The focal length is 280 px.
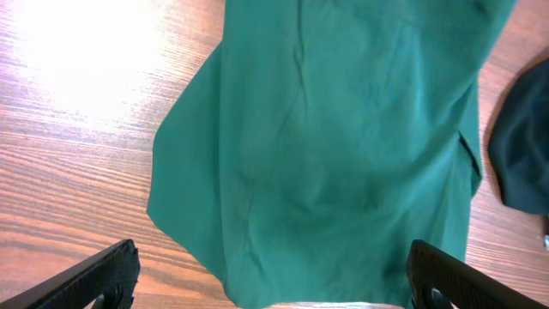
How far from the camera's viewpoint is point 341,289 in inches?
16.28

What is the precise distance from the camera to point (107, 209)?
0.33 metres

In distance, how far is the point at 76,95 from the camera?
11.91 inches

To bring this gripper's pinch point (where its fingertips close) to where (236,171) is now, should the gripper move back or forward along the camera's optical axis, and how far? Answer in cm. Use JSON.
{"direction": "forward", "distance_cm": 24.5}

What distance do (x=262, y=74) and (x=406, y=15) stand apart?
216mm

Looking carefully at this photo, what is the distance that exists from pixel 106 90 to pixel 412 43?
1.278ft

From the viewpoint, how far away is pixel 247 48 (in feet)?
1.05

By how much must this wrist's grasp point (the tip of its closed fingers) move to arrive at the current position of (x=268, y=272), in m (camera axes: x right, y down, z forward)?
(-0.007, 0.128, 0.288)

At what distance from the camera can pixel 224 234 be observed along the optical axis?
0.36 meters

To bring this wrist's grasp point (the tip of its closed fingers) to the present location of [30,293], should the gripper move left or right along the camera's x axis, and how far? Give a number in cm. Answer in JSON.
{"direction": "left", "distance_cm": 5.3}

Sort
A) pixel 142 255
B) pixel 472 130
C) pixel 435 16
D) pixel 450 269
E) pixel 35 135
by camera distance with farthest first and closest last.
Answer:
pixel 472 130
pixel 435 16
pixel 142 255
pixel 35 135
pixel 450 269

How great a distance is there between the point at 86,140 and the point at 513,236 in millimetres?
665

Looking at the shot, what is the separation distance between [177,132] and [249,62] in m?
0.12

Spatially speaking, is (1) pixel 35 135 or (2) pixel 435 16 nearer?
(1) pixel 35 135

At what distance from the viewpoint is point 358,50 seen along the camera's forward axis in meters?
0.36

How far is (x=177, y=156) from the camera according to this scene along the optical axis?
0.33 metres

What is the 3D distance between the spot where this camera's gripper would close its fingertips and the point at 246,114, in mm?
249

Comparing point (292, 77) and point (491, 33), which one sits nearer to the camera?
point (292, 77)

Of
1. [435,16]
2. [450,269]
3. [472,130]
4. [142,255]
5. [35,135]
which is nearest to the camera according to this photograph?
[450,269]

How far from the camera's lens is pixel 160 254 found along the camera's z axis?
0.35 meters

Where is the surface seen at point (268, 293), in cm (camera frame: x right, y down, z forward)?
(-1.0, 19.3, 38.7)

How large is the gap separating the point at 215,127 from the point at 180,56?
9.1 centimetres

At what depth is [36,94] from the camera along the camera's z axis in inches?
11.58

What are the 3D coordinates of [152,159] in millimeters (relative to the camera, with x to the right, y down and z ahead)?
(-145, 5, 329)

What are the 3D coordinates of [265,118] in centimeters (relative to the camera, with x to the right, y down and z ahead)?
(-1.1, -4.4, 33.5)

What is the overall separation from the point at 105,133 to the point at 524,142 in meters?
0.57

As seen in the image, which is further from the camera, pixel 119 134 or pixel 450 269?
pixel 119 134
